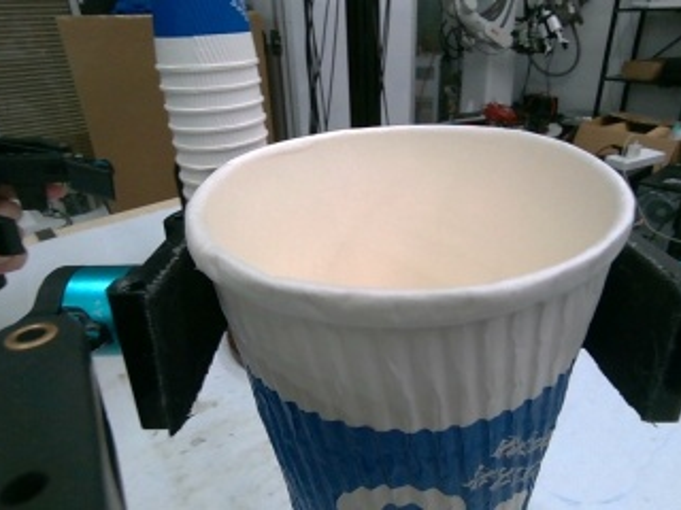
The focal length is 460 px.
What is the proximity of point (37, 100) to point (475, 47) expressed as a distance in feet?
7.746

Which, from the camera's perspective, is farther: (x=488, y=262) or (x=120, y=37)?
(x=120, y=37)

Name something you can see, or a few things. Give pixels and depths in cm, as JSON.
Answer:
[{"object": "cup", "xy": [416, 360], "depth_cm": 5.8}]

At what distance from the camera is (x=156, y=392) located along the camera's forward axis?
7.7cm

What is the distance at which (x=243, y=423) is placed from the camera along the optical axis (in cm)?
30.6

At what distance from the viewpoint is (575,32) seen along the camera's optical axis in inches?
118.79

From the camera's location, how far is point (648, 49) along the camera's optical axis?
2785mm

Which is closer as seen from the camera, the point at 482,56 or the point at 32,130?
the point at 32,130

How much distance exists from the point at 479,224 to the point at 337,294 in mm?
64

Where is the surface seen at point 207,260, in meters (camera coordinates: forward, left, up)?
(0.066, 0.019, -0.001)

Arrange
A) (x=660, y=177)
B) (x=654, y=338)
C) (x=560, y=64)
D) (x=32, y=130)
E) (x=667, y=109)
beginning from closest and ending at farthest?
(x=654, y=338) < (x=660, y=177) < (x=32, y=130) < (x=667, y=109) < (x=560, y=64)

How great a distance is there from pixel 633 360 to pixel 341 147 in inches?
2.91

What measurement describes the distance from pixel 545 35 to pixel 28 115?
9.071 feet

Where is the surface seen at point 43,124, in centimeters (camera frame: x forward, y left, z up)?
(216.0, 136.5, 60.4)

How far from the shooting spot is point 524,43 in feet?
8.789

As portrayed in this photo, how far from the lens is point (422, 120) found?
3.064 metres

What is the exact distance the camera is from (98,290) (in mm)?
81

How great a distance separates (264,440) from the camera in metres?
0.292
